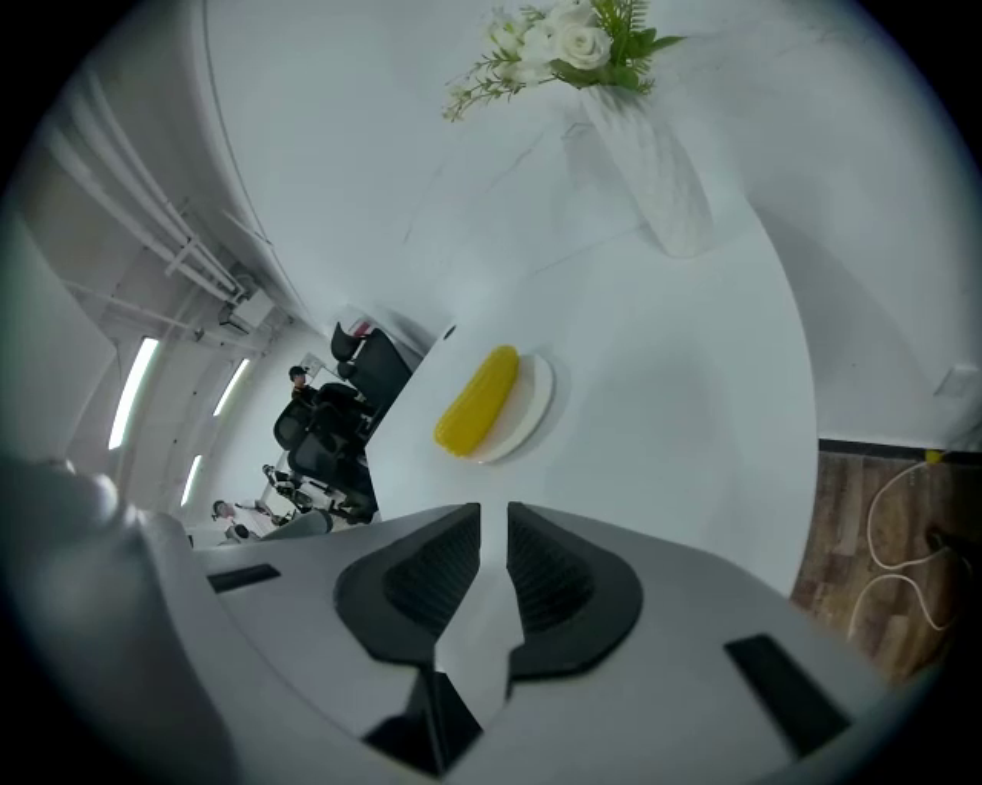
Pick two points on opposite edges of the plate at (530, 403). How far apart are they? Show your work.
Real size ≈ 13.7 cm
Edges: (491, 462), (547, 360)
Apparent size = √((547 − 491)² + (462 − 360)²) = 116 px
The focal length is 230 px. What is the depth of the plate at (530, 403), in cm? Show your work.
Depth = focal length × real size ÷ apparent size = 230 × 13.7 ÷ 116 = 27.2 cm
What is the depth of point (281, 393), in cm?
376.2
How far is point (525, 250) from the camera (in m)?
0.493
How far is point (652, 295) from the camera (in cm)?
21.9
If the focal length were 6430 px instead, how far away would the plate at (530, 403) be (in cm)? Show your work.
Depth = focal length × real size ÷ apparent size = 6430 × 13.7 ÷ 116 = 759.4 cm
